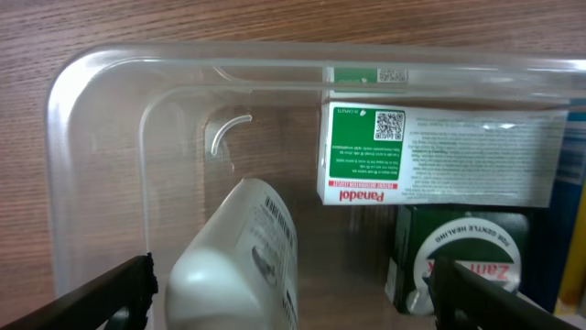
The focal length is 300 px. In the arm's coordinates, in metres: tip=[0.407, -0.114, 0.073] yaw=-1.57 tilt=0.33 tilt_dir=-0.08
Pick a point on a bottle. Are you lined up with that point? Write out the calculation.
Bottle: at (233, 279)
Where the gripper would land: (288, 203)
Offset right in the picture ≈ -0.016 m
Offset up in the picture ≈ 0.005 m, ignoring height (the point only appears below the landing spot because of the viewpoint)
Picture right, in the arm's axes = (cos(yaw), sin(yaw)) = (cos(-1.57), sin(-1.57)) = (0.001, -1.000)
Picture up, in the arm's axes = (-sin(yaw), cos(yaw)) = (1.000, 0.001)
Move = offset right * picture right + offset up * picture up = -0.016 * (0.001, -1.000) + 0.005 * (1.000, 0.001) = (0.005, 0.016) m
New position = tip + move = (0.407, -0.114) + (0.005, 0.016) = (0.412, -0.098) m
Length of the move = sqrt(0.005^2 + 0.016^2) = 0.017 m
Lined up (within 0.02 m)? 0.017 < 0.02, so yes
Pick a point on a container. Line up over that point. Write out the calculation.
Container: at (179, 118)
Where the gripper would land: (288, 203)
Offset right in the picture ≈ -0.062 m
Offset up in the picture ≈ 0.050 m
Picture right, in the arm's axes = (cos(yaw), sin(yaw)) = (cos(-1.57), sin(-1.57)) = (0.001, -1.000)
Picture up, in the arm's axes = (-sin(yaw), cos(yaw)) = (1.000, 0.001)
Move = offset right * picture right + offset up * picture up = -0.062 * (0.001, -1.000) + 0.050 * (1.000, 0.001) = (0.050, 0.062) m
New position = tip + move = (0.407, -0.114) + (0.050, 0.062) = (0.457, -0.052) m
Length of the move = sqrt(0.050^2 + 0.062^2) = 0.080 m
Lined up before the move (within 0.02 m)? 0.080 >= 0.02, so no
